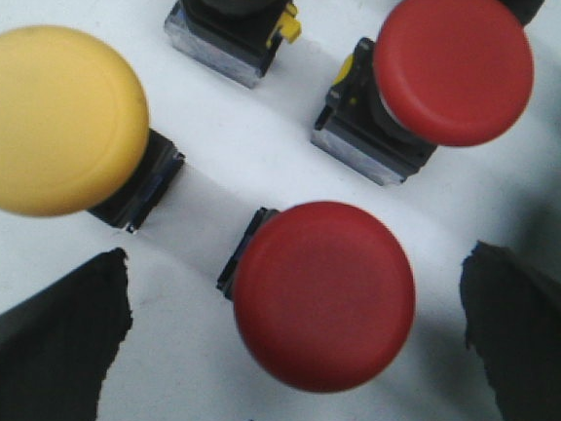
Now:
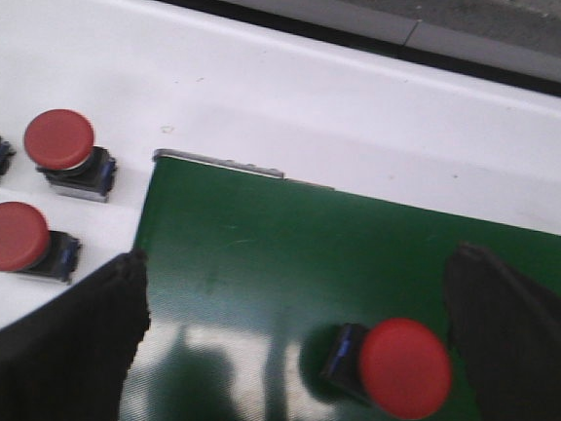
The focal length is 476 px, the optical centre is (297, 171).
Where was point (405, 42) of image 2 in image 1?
out of view
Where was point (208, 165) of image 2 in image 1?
out of view
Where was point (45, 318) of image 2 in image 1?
on the gripper
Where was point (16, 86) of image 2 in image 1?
out of view
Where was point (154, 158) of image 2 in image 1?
out of view
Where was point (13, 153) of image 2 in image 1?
out of view
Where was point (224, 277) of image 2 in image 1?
out of view
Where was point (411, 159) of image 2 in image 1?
out of view
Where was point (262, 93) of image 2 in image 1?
out of view
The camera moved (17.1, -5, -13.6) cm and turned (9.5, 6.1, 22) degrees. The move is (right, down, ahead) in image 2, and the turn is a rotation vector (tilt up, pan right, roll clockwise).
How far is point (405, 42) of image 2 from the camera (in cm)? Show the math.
Same point in image 1: out of view, so can't triangulate
Estimated depth ≈ 42.0 cm
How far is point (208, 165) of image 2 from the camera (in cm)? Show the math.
Same point in image 1: out of view, so can't triangulate
Estimated depth ≈ 28.7 cm
